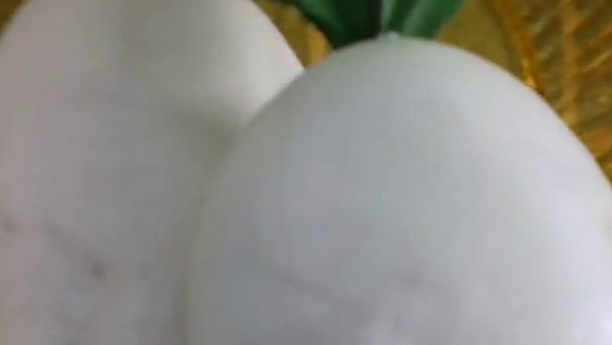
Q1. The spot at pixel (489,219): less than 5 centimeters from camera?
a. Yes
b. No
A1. b

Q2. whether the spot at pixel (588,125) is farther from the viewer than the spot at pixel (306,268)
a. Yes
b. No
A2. a

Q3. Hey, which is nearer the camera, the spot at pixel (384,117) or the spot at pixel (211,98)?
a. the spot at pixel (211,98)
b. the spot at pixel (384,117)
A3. b

